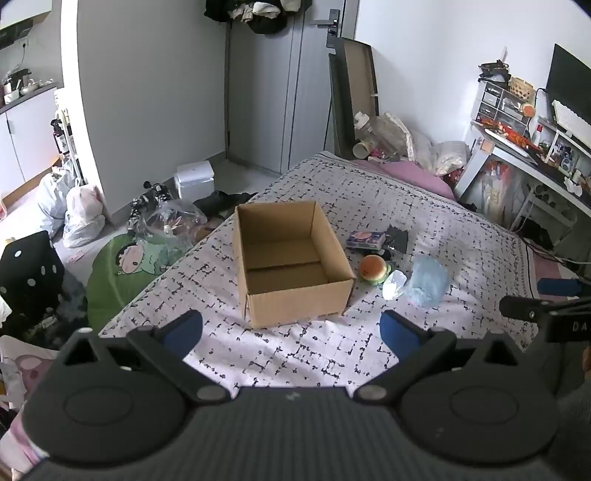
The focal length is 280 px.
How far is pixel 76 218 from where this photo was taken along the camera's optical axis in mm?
1047

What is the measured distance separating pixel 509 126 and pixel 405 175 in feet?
1.768

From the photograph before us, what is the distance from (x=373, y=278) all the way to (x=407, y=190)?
0.400 meters

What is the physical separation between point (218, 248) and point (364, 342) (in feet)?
1.063

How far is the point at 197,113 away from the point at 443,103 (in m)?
1.326

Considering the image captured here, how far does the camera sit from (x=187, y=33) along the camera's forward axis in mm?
1029

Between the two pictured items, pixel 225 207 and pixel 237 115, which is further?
pixel 237 115

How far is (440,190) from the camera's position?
2.632ft

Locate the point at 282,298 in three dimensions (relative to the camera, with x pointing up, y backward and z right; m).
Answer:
(-0.069, -0.367, -0.013)

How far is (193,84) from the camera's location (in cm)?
128.0

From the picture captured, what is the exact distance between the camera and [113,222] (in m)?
1.214

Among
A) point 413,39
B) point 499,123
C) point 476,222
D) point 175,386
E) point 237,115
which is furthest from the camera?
point 237,115

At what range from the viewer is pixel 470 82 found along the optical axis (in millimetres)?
839

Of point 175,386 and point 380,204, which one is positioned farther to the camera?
point 380,204

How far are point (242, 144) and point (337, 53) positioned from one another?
1.045m

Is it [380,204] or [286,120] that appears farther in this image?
[286,120]

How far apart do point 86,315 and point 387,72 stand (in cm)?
165.1

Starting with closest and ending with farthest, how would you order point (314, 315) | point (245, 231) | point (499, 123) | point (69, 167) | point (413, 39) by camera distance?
point (314, 315) → point (245, 231) → point (499, 123) → point (413, 39) → point (69, 167)

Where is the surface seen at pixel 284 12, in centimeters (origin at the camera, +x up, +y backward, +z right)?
(113.3, -96.7, -3.7)

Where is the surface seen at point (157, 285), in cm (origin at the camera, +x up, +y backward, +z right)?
(-6.9, -44.9, -24.0)

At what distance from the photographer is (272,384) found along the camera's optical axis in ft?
1.164

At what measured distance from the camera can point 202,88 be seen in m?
1.352

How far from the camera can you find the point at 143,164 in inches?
49.47
